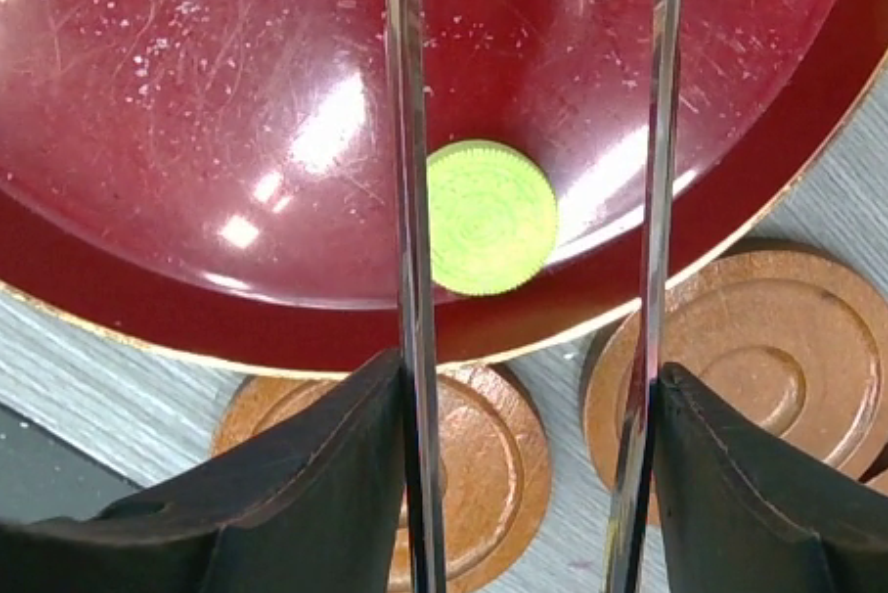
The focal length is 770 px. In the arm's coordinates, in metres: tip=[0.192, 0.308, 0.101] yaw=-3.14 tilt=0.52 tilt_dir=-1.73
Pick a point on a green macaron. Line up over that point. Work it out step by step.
Green macaron: at (489, 198)
Where the gripper would land: (508, 252)
Offset right in the image ≈ -0.005 m
Offset up in the image ≈ 0.016 m
Image right, in the arm's axes = (cos(yaw), sin(yaw)) = (cos(-3.14), sin(-3.14)) = (-1.000, -0.002)
Image up, in the arm's axes = (-sin(yaw), cos(yaw)) = (0.002, -1.000)
Move = offset right × image right + offset up × image up = -0.005 × (-1.000, -0.002) + 0.016 × (0.002, -1.000) = (0.005, -0.016) m
Target = tip + move = (0.192, 0.308) + (0.005, -0.016) = (0.197, 0.292) m
Length of the move = √(0.005² + (-0.016)²) = 0.017 m
Lined up already (within 0.02 m)? 0.017 < 0.02, so yes
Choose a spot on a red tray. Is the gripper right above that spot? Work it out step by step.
Red tray: at (155, 139)
Where the gripper would land: (508, 252)
Offset right in the image ≈ -0.094 m
Offset up in the image ≈ 0.032 m
Image right, in the arm's axes = (cos(yaw), sin(yaw)) = (cos(-3.14), sin(-3.14)) = (-1.000, -0.002)
Image up, in the arm's axes = (-sin(yaw), cos(yaw)) = (0.002, -1.000)
Move = offset right × image right + offset up × image up = -0.094 × (-1.000, -0.002) + 0.032 × (0.002, -1.000) = (0.094, -0.032) m
Target = tip + move = (0.192, 0.308) + (0.094, -0.032) = (0.286, 0.276) m
Length of the move = √(0.094² + (-0.032)²) = 0.099 m
Lined up (within 0.02 m)? 0.099 ≥ 0.02, so no
